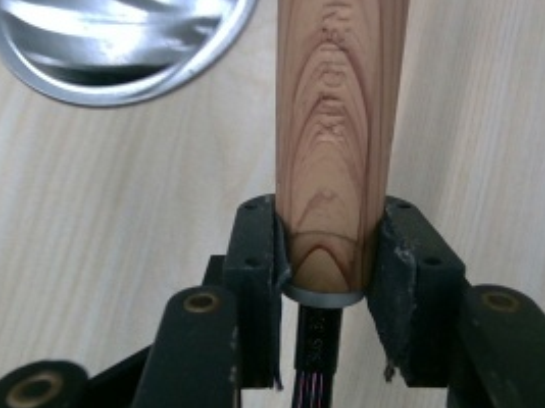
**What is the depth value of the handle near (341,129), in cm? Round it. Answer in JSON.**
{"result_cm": 8}

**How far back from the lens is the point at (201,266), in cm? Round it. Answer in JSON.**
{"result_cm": 20}

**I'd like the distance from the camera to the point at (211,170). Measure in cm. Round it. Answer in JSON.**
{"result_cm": 21}

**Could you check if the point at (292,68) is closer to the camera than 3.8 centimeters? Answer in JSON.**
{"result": false}

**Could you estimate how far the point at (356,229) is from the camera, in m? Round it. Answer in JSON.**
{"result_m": 0.09}

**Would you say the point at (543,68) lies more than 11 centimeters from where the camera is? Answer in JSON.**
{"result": true}

